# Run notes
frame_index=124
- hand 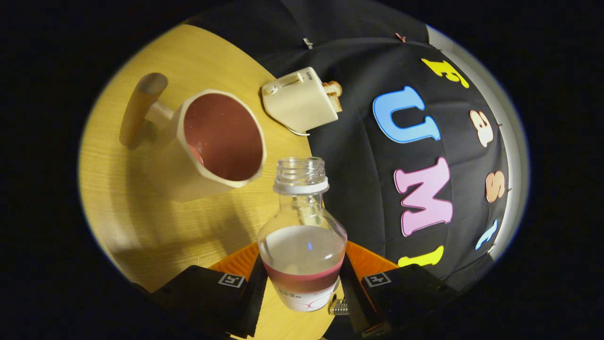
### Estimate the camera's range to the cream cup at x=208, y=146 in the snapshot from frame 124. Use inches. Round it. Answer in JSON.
{"estimate_in": 5}

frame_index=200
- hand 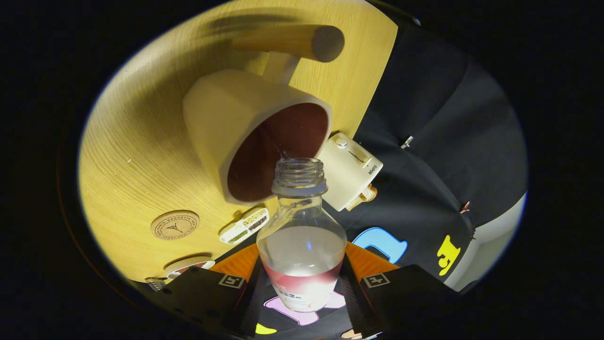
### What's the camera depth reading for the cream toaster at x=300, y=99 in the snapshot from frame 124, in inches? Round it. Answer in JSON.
{"estimate_in": 12}

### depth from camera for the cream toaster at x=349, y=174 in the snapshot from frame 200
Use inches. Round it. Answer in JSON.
{"estimate_in": 14}

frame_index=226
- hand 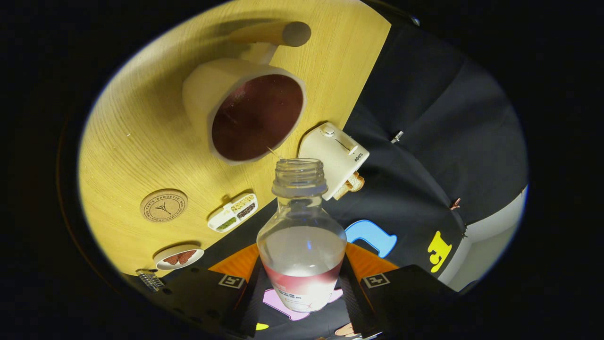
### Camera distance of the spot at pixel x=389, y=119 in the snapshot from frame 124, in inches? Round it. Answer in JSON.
{"estimate_in": 22}

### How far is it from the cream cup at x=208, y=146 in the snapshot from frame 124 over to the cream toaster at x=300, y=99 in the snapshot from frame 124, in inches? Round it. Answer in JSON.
{"estimate_in": 10}

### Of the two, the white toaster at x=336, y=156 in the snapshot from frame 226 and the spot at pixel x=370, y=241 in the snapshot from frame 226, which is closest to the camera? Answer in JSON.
{"estimate": "white toaster at x=336, y=156 in the snapshot from frame 226"}

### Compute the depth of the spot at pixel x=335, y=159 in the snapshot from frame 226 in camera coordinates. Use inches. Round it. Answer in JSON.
{"estimate_in": 14}

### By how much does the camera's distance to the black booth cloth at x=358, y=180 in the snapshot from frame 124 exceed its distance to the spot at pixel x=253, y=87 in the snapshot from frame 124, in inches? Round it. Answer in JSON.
{"estimate_in": 11}

